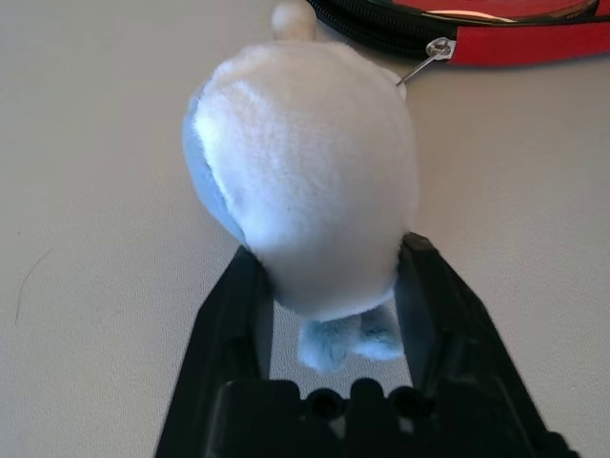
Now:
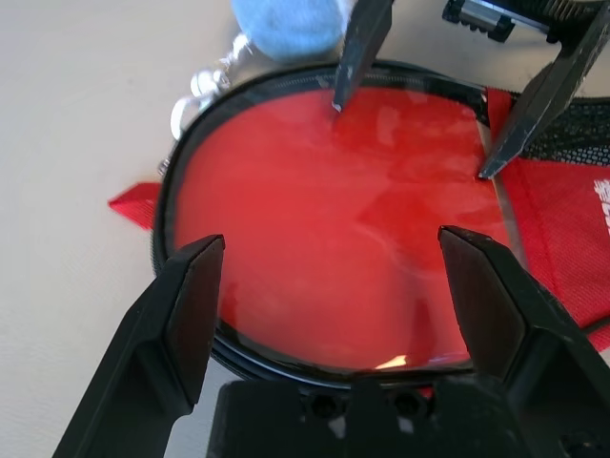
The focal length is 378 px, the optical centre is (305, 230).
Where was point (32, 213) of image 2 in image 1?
out of view
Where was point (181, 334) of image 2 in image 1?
on the gripper
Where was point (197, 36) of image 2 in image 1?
out of view
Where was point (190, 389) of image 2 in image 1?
on the gripper
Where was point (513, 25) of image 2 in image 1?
out of view
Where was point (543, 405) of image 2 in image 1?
on the gripper
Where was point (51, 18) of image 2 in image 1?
out of view
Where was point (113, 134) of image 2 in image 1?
out of view
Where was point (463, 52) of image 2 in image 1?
out of view
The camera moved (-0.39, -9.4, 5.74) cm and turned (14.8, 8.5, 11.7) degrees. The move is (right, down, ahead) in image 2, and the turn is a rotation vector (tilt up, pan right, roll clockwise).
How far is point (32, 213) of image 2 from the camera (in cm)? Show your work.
Match in image 1: out of view, so can't triangulate
Depth ~ 18.7 cm
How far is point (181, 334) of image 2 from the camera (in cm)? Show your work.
Match in image 1: it moves with the camera, so can't triangulate
Depth ~ 8.4 cm
